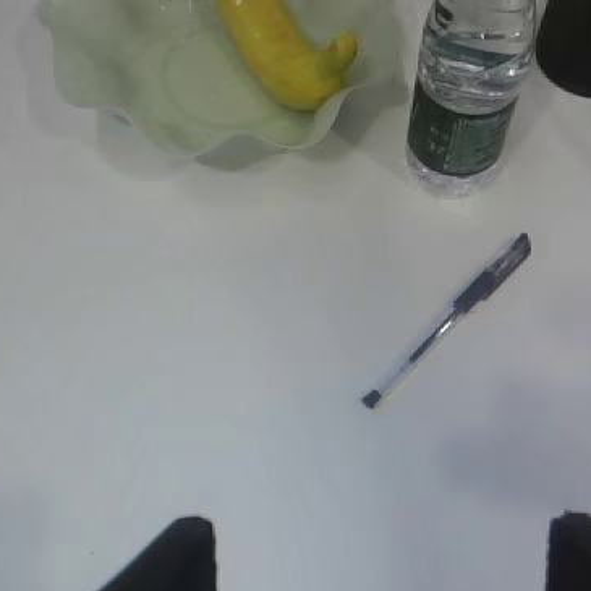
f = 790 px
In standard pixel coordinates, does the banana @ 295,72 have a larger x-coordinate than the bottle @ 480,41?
No.

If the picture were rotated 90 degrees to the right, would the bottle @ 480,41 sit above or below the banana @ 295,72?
Below.

